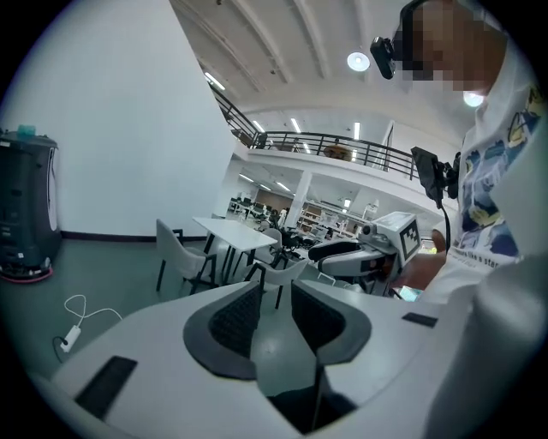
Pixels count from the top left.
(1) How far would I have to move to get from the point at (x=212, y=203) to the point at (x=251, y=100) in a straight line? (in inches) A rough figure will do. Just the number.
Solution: 200
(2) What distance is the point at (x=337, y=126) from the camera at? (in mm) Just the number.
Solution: 4994
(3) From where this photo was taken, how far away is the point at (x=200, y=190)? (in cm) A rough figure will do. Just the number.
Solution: 207
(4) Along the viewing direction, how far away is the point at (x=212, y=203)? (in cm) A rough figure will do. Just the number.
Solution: 239
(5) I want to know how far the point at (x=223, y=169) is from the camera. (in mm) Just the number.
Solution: 2299
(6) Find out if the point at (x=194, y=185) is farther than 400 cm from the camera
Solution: no
